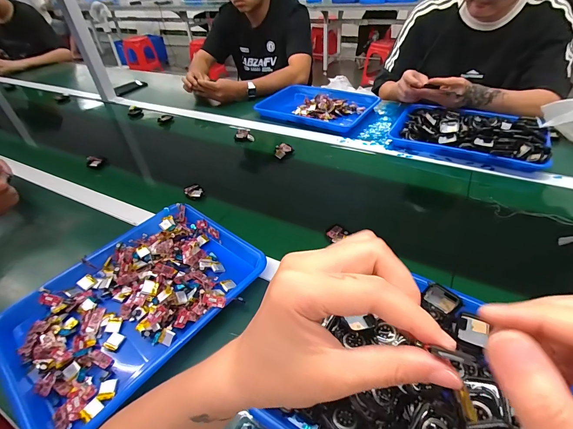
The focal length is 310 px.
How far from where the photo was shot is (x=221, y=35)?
1.373m

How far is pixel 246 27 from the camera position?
129.9 centimetres

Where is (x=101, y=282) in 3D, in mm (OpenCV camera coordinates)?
(-301, 110, 499)

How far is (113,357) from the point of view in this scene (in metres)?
0.404

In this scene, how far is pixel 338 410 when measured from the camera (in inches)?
11.98

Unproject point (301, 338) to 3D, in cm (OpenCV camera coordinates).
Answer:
(0.7, 5.7, 14.1)

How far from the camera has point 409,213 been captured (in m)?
1.094

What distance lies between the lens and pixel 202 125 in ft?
3.971

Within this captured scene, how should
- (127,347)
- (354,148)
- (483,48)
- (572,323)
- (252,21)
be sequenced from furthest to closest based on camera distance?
(252,21), (483,48), (354,148), (127,347), (572,323)

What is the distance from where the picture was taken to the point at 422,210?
1.082 metres

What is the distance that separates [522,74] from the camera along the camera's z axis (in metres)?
0.830

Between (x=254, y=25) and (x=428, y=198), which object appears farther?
(x=254, y=25)

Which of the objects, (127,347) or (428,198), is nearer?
(127,347)

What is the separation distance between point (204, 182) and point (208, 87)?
51.1 cm

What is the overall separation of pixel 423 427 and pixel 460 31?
1.038 meters

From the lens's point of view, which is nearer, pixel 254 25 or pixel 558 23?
pixel 558 23

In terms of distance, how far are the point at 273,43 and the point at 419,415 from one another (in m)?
1.319

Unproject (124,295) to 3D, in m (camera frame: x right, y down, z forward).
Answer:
(-0.247, 0.123, 0.467)

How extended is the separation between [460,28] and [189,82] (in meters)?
0.857

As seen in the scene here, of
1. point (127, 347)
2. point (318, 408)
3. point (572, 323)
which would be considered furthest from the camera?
point (127, 347)

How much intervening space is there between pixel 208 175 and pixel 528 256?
1.589m

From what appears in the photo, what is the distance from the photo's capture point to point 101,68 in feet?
3.851

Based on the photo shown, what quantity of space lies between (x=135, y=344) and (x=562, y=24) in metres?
1.181
